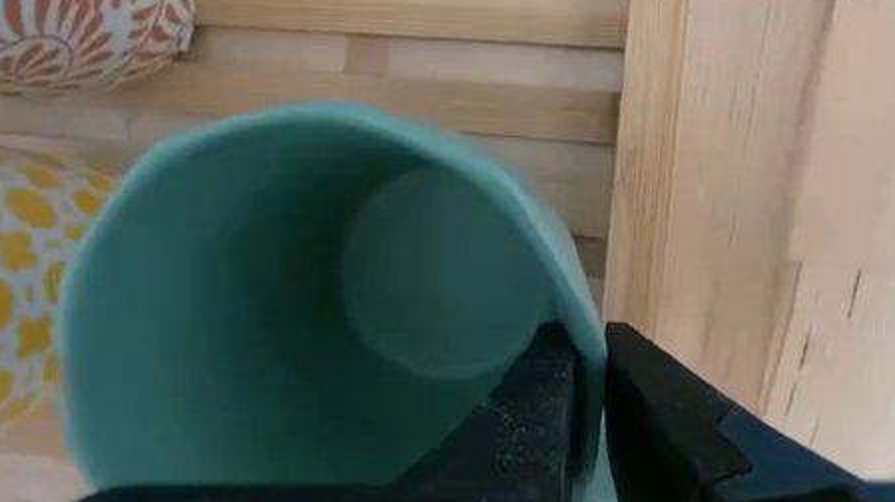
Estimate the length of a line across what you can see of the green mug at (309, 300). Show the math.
Real span: about 7.9 cm
Endpoints: (65, 284), (596, 319)
Span in pixels = sqrt((596 - 65)^2 + (319 - 284)^2) = 532 px
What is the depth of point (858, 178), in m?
0.180
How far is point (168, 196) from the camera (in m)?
0.104
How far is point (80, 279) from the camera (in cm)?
9.7
